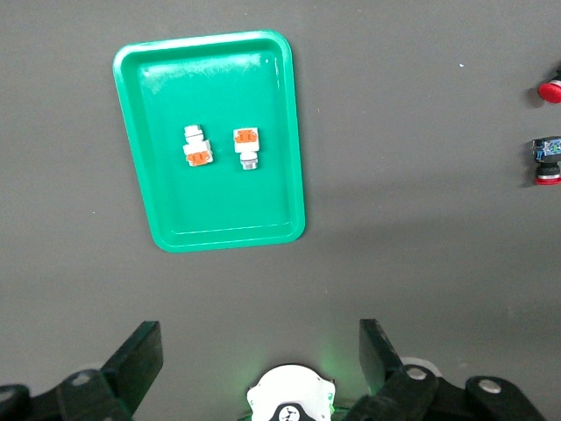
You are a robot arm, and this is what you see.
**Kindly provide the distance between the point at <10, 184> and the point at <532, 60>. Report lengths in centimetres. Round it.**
88

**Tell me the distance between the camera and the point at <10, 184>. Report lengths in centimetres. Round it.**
58

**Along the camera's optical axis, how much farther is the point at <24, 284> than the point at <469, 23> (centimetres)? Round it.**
14

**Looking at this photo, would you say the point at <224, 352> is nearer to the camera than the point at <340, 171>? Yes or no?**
no

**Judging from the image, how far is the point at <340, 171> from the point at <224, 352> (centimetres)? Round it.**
44

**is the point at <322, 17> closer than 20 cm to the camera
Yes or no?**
no

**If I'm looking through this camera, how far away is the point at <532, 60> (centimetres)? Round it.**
52

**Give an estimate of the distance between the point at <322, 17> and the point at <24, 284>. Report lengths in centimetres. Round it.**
71

